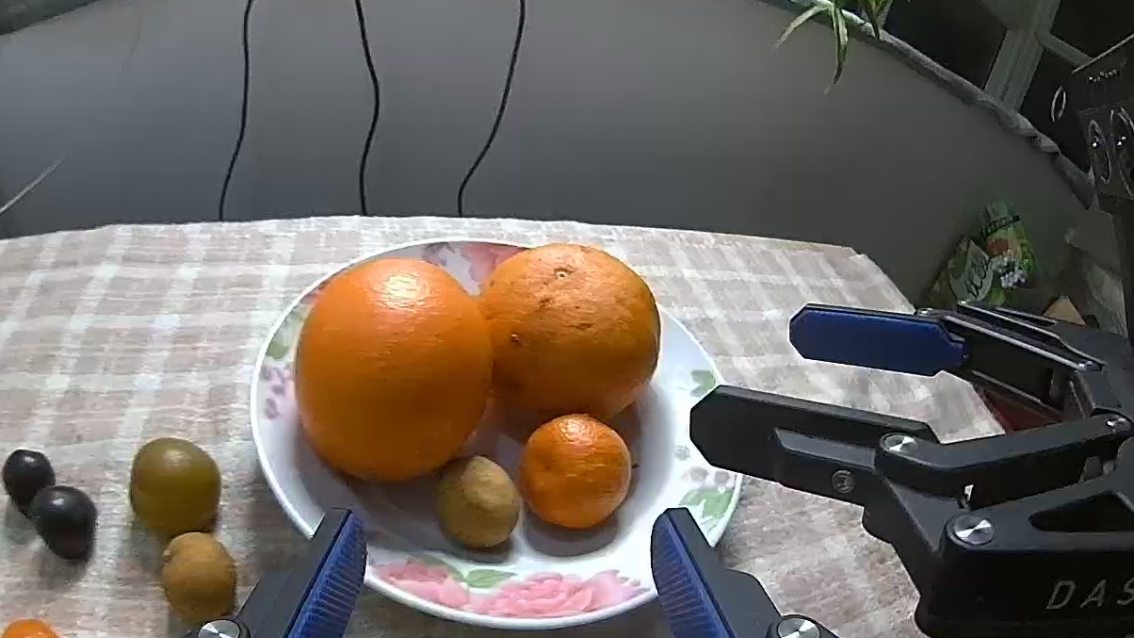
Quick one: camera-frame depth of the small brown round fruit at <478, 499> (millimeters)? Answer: 172 mm.
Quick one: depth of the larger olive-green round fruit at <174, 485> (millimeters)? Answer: 161 mm.
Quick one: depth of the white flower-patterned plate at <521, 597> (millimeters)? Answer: 153 mm.
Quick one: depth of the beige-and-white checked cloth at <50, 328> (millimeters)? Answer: 217 mm.
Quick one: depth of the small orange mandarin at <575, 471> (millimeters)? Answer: 178 mm.
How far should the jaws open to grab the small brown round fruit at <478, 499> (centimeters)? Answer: 2.8 cm.
